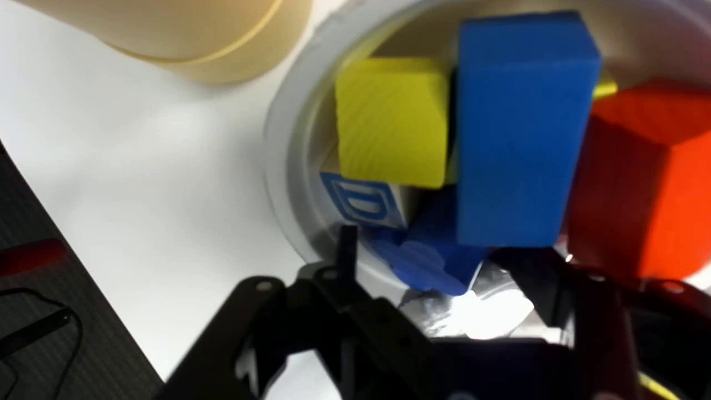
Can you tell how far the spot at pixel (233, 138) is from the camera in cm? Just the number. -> 20.6
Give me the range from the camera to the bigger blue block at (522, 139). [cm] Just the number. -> 10.1
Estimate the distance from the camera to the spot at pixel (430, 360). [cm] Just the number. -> 7.9
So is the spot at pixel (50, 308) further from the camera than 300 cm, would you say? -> No.
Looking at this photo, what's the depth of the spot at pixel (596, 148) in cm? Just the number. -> 11.9
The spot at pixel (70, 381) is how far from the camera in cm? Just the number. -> 116.5
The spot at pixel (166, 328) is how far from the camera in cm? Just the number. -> 22.3
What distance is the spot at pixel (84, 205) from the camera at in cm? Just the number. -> 21.5
